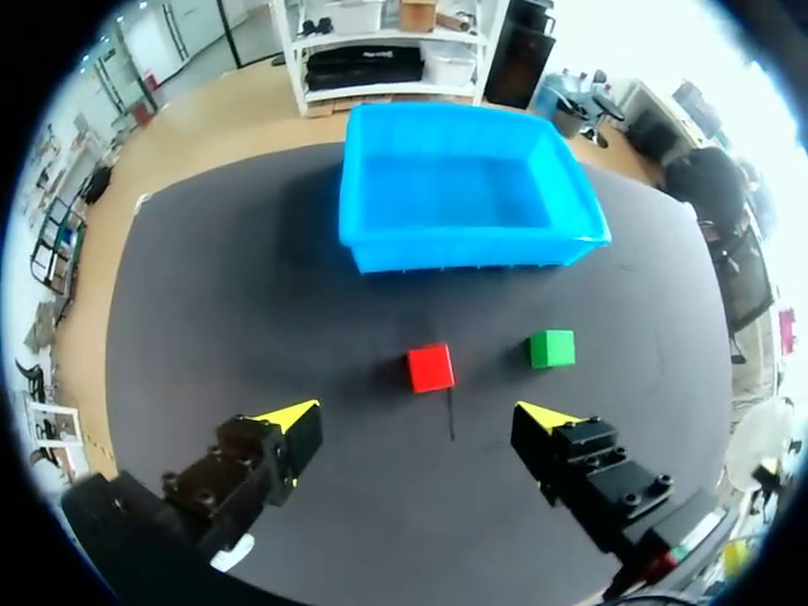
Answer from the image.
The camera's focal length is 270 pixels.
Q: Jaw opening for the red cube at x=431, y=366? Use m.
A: 0.031 m
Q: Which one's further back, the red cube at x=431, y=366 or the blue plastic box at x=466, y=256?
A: the blue plastic box
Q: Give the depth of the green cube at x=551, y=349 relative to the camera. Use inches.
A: 7.8 in
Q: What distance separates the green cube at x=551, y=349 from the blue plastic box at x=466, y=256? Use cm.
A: 10.5 cm
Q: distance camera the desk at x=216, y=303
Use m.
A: 0.210 m
